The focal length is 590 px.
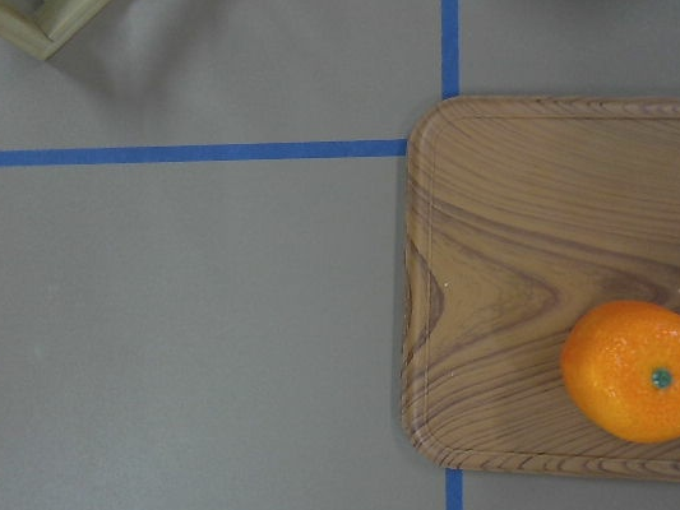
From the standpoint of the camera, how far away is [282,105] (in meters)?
0.36

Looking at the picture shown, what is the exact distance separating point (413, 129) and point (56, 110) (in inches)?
8.82

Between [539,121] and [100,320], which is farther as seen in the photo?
[100,320]

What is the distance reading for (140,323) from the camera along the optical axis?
0.37m

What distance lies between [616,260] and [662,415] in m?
0.09

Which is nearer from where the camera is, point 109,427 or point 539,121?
point 539,121

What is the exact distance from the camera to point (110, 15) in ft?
1.20

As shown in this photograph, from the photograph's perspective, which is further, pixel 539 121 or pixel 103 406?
pixel 103 406

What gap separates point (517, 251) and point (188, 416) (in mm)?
222

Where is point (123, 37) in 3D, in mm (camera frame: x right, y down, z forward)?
(-135, -136, 366)

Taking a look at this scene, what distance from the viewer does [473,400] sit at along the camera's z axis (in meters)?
0.35

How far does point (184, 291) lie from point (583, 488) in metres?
0.27

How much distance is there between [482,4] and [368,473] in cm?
28.7

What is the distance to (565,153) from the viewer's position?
33.8 cm

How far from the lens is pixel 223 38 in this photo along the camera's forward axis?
14.21 inches

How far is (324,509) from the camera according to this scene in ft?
1.19

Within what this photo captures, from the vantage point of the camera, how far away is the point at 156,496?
0.37 meters

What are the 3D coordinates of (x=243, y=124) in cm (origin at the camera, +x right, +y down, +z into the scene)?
(-5.9, -8.0, 36.2)

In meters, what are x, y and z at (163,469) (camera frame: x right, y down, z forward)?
(-0.110, 0.134, 0.369)

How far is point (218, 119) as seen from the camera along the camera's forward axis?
1.190 feet

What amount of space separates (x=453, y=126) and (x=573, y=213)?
84 mm
